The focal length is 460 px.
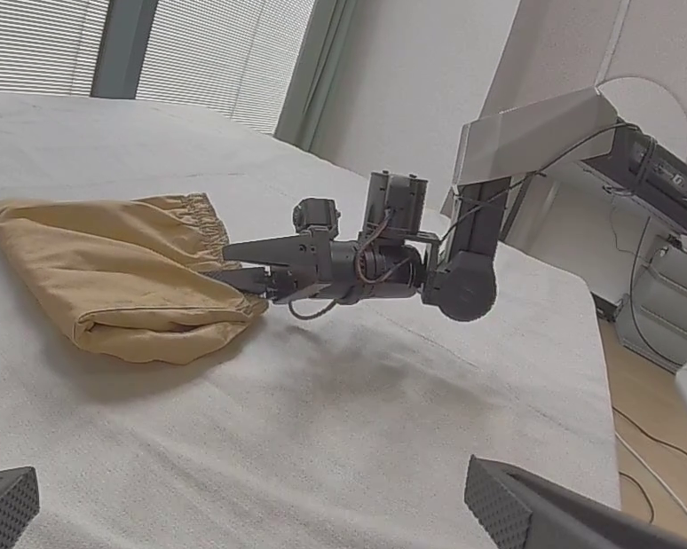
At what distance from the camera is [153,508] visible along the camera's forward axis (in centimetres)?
23.4

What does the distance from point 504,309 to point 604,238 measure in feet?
7.316

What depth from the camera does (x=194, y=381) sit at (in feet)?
1.121

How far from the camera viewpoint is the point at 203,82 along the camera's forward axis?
1.692 metres

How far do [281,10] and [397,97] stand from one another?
67.2 centimetres

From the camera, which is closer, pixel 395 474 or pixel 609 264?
pixel 395 474

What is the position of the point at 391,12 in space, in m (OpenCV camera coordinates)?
(0.269, -1.220, 1.994)

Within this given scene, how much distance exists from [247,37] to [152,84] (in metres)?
0.526

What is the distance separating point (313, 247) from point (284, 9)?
1.888 metres

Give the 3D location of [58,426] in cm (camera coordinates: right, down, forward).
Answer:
(-17.5, 10.0, 24.6)

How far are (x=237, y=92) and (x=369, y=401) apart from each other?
71.10 inches

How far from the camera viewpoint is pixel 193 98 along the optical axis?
1.684m

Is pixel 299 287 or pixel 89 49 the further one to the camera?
pixel 89 49

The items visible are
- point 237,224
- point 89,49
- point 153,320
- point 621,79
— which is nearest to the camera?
point 153,320

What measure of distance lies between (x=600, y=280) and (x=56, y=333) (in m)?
2.923

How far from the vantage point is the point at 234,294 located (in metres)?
0.420

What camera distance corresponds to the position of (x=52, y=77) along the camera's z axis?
45.55 inches

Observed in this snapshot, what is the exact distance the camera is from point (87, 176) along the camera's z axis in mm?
607

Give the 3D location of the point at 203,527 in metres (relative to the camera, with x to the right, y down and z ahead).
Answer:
(-0.075, 0.148, 0.239)

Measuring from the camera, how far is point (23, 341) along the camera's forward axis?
0.941 ft

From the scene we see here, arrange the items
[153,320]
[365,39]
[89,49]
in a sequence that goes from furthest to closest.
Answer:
[365,39], [89,49], [153,320]

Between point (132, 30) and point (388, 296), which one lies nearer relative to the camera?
point (388, 296)

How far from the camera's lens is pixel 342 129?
222.7cm
